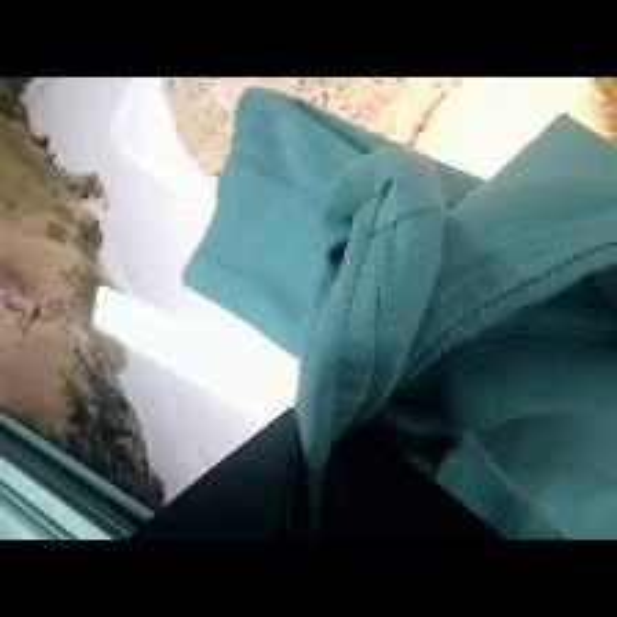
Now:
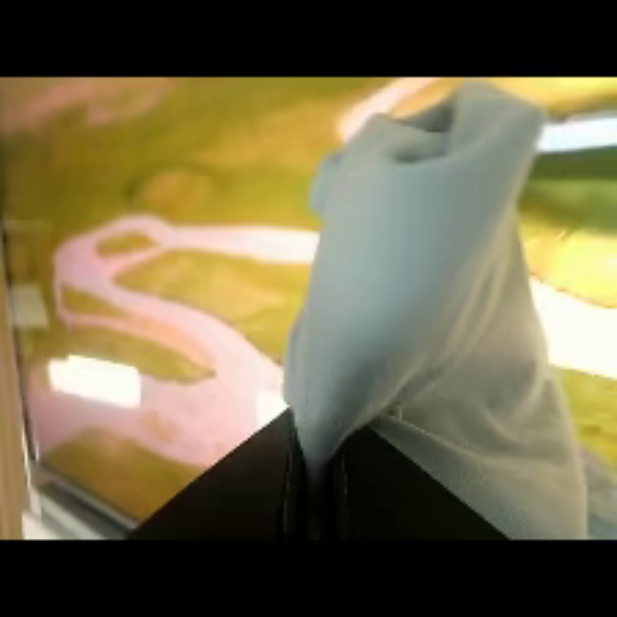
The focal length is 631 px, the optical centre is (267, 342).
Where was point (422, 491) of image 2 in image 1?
on the gripper
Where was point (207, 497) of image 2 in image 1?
on the gripper
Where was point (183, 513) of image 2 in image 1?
on the gripper
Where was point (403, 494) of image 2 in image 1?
on the gripper
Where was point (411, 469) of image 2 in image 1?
on the gripper
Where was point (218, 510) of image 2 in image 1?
on the gripper
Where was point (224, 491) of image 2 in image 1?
on the gripper
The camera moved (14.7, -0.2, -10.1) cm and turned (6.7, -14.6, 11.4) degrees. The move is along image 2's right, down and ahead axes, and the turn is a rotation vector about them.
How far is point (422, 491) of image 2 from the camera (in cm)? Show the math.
Match in image 1: it moves with the camera, so can't triangulate
Depth ~ 11.4 cm
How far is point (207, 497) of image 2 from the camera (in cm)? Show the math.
Match in image 1: it moves with the camera, so can't triangulate
Depth ~ 11.1 cm
